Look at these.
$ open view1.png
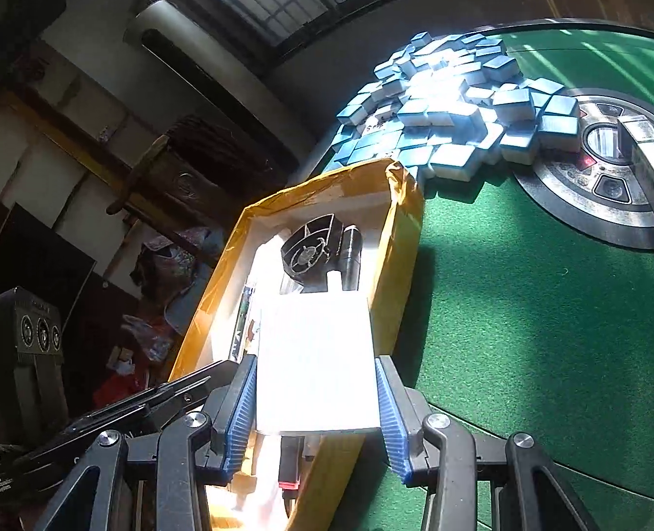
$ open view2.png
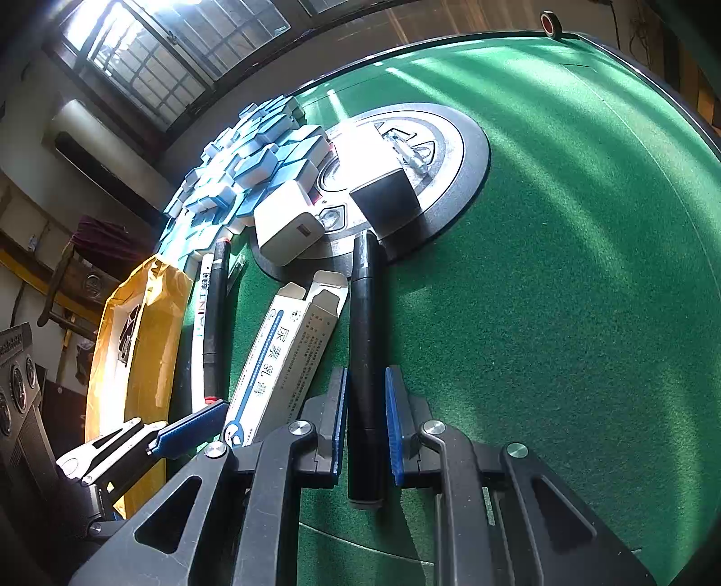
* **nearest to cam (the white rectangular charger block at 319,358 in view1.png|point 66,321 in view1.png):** the white rectangular charger block at 319,358 in view1.png
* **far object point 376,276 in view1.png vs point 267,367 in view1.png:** point 376,276 in view1.png
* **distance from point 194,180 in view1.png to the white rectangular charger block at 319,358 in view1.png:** 1.053 m
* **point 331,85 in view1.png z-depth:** 1.486 m
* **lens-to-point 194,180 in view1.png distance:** 0.981 m
